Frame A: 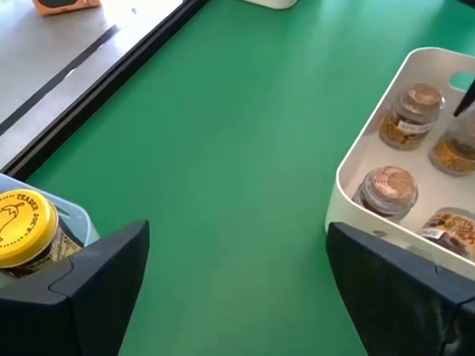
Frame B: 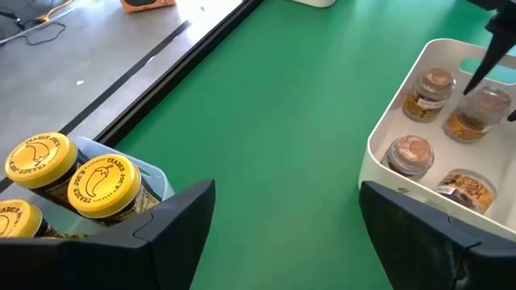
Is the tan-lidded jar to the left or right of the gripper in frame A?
right
